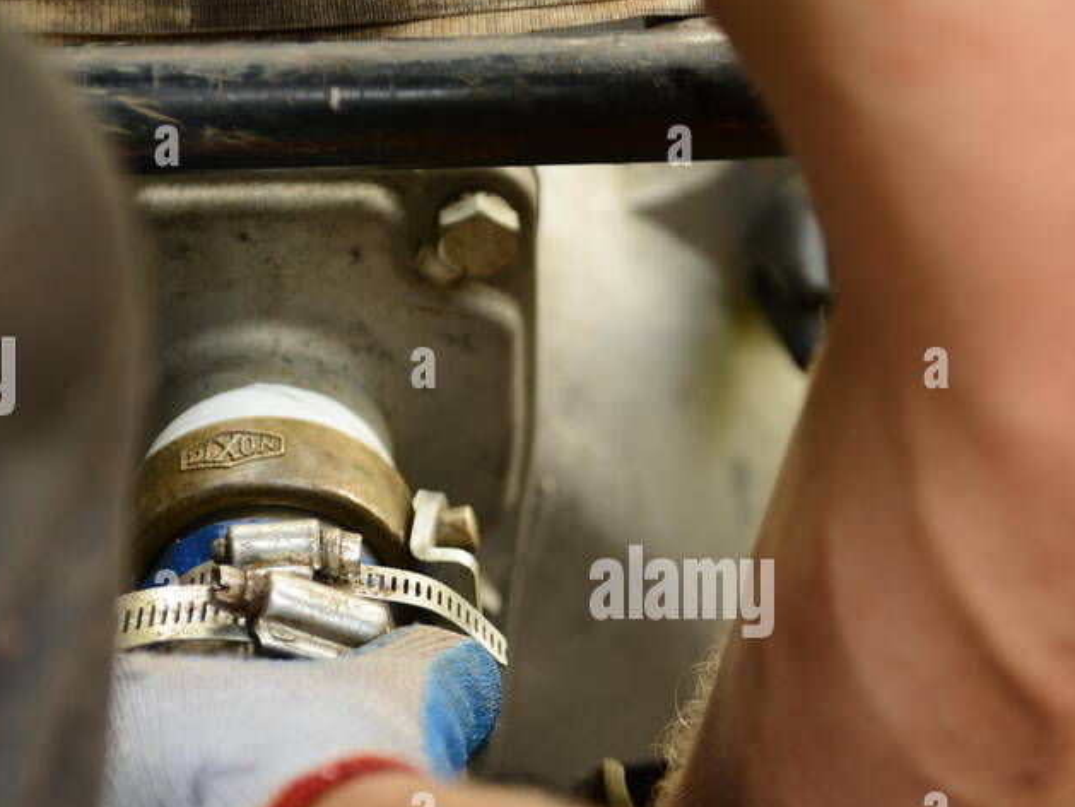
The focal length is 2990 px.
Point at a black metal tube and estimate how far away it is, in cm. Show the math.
Position in the image: (424, 103)
Endpoints: (72, 82), (757, 103)
Apparent span = sqrt((757 - 72)**2 + (103 - 82)**2) = 685 px
Actual span ~ 18.3 cm
Distance from the camera = focal length * actual span / apparent span = 2990 * 18.3 / 685 = 79.9 cm
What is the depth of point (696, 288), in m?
1.054
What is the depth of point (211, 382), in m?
0.942
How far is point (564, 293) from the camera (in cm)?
104.1
